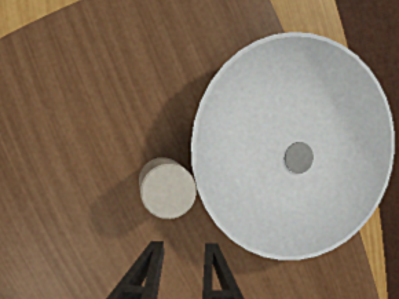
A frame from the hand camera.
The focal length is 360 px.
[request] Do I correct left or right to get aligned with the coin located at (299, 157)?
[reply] right
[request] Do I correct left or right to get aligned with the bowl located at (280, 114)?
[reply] right
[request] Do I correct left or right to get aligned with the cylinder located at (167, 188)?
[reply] left
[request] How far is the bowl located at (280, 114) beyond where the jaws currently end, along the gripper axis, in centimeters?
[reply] 15.5 cm
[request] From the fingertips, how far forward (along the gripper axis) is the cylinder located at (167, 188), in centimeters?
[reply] 8.3 cm
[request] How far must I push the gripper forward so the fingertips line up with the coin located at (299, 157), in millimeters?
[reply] 145 mm
